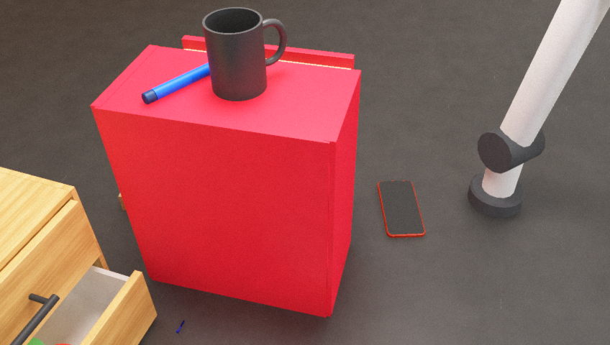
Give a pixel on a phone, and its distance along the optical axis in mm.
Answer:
(401, 209), 1010 mm

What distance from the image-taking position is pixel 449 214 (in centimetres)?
101.0

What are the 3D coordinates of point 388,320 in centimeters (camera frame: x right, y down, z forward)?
(13.2, 23.4, 84.0)

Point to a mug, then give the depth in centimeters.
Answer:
(239,52), 63.2 centimeters

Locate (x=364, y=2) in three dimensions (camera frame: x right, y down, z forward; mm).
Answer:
(191, -547, 1713)

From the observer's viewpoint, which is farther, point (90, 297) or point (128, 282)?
point (90, 297)

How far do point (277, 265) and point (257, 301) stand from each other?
0.369 feet

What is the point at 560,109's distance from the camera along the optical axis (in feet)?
4.124

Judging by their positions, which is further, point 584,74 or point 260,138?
point 584,74

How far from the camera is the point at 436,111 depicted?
1261 millimetres

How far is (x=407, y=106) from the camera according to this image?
1.278 meters

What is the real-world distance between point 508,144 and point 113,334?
68.2 centimetres

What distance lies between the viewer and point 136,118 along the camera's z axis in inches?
26.15

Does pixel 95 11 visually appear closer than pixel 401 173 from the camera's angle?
No

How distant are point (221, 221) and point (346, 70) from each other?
0.275 meters

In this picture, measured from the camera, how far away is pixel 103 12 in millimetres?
1688

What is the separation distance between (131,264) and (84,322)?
5.13 inches

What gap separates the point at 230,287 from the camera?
0.859m

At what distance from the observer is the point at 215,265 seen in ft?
2.724
